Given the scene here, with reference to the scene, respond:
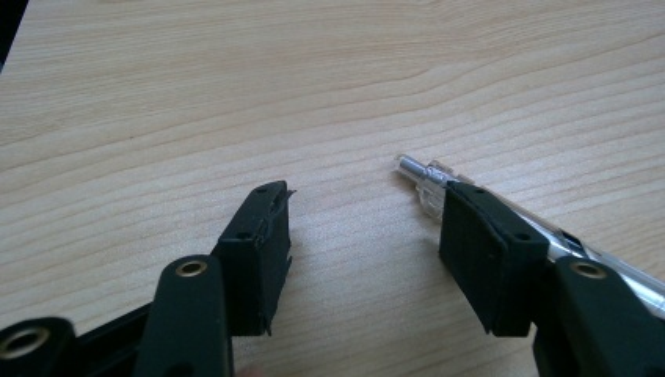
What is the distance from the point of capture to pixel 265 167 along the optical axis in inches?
4.96

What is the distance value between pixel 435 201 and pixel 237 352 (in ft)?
0.25

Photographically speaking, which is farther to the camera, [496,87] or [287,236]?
[496,87]

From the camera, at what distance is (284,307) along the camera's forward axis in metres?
0.10

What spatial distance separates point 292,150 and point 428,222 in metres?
0.06

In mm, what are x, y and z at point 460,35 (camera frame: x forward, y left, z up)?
(164, -62, 74)

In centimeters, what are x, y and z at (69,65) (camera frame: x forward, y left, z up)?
(15.5, 12.1, 5.7)

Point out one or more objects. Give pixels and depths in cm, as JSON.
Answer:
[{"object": "pen", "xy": [421, 173], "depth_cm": 11.7}]

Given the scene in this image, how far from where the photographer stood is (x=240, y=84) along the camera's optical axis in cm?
14.8

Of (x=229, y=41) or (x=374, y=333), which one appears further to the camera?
(x=229, y=41)

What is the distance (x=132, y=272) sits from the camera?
0.11m

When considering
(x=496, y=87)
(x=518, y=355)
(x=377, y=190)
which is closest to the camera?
(x=518, y=355)

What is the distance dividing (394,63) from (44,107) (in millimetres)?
151

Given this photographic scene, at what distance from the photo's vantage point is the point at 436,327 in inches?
3.86

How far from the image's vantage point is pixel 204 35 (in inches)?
6.51

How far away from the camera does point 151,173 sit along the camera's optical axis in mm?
125

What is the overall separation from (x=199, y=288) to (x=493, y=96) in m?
0.14

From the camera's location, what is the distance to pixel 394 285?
10.4cm
